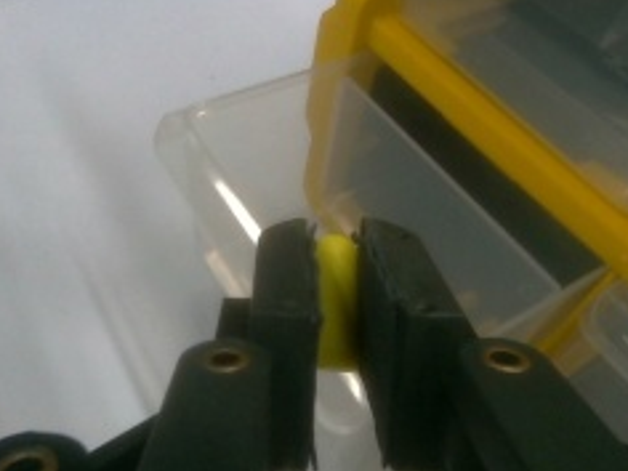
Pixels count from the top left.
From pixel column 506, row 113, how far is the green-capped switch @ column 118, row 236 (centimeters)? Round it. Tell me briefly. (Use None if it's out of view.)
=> None
Can you tell if pixel column 89, row 355 is more than 10 centimeters away from the camera?
=> yep
Can you tell how far pixel column 339, row 347 is from the camera (centimeters)? Round it. Tell me briefly.
=> Pixel column 339, row 347 sits about 9 centimeters away.
What's the range from the camera to the yellow earplug (centimeters)? Round it. Tell me briefly. (Use None if it's out of view.)
=> 9 centimeters.
